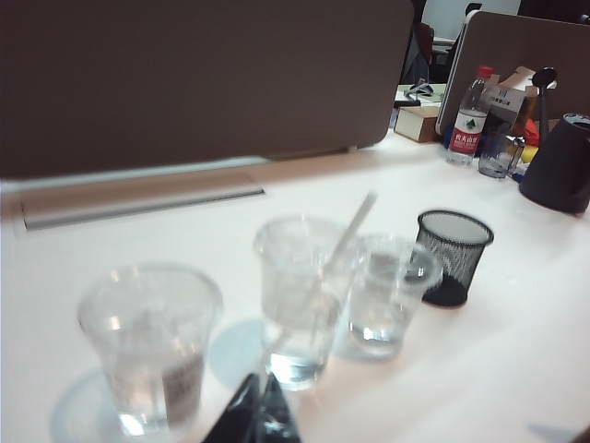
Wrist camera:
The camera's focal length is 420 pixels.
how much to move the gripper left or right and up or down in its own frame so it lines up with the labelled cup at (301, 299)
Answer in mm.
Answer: right 7 / down 136
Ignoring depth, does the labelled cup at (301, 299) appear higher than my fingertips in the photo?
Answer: yes
